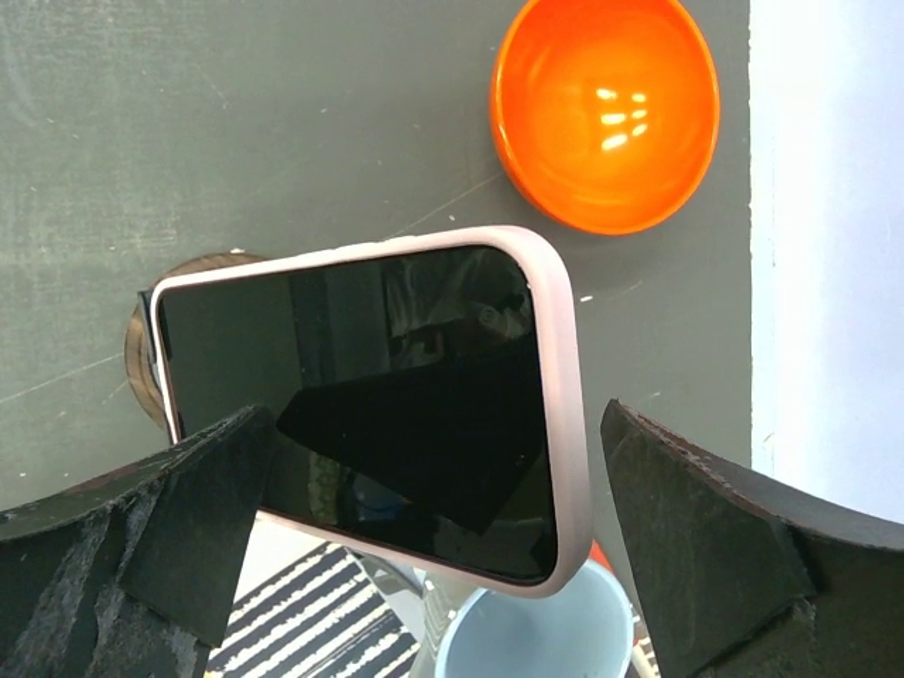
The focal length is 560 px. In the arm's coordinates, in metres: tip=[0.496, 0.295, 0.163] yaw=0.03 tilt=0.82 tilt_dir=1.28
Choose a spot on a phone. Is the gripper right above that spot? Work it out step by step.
Phone: pixel (410, 360)
Going straight down, the gripper lands at: (438, 418)
Offset right in the image ~ -0.014 m
Offset up in the image ~ 0.019 m
Image right, in the arm's axes = (cos(yaw), sin(yaw)) = (cos(0.03), sin(0.03)) = (1.000, 0.030)
Image up, in the arm's axes = (-sin(yaw), cos(yaw)) = (-0.030, 1.000)
Move = offset right * image right + offset up * image up = -0.014 * (1.000, 0.030) + 0.019 * (-0.030, 1.000) = (-0.015, 0.019) m
Goal = tip + move = (0.496, 0.295) + (-0.015, 0.019) = (0.481, 0.314) m
Distance to move = sqrt((-0.015)**2 + 0.019**2) = 0.024 m
Lined up (within 0.02 m)? 0.024 >= 0.02, so no
